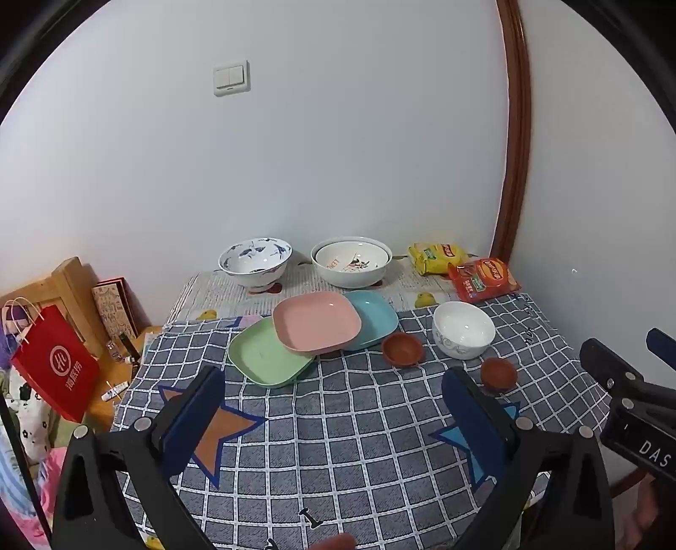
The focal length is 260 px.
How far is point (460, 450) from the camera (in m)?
0.286
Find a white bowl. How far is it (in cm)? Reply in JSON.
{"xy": [463, 331], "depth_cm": 45.9}
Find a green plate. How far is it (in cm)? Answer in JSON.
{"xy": [257, 352], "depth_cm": 45.3}
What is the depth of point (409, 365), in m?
0.399
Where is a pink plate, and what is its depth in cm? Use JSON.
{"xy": [315, 323], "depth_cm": 46.7}
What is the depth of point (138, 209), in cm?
55.9
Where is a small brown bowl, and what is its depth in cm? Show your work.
Location: (402, 350)
Edge pixels: (383, 355), (421, 343)
Apparent size = √((421 − 383)² + (355 − 343)²) = 40 px
Actual size ≈ 6.9 cm
Depth = focal length × actual size ÷ apparent size = 260 × 6.9 ÷ 40 = 44.9 cm
